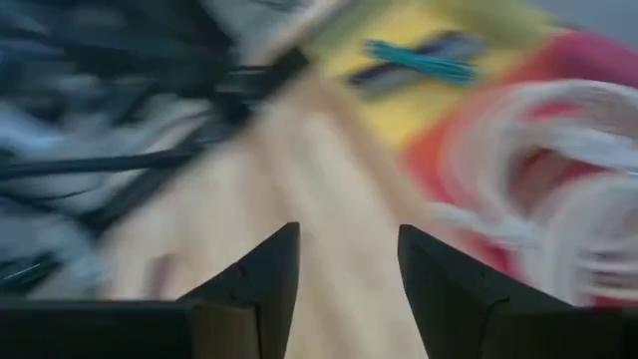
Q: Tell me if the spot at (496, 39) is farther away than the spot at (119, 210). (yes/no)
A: No
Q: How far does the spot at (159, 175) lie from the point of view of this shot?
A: ~23.9 inches
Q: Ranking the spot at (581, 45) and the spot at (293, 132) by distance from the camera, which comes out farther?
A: The spot at (293, 132)
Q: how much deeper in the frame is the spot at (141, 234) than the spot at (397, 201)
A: ~8.4 inches
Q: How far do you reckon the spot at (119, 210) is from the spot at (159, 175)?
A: ~4.4 inches
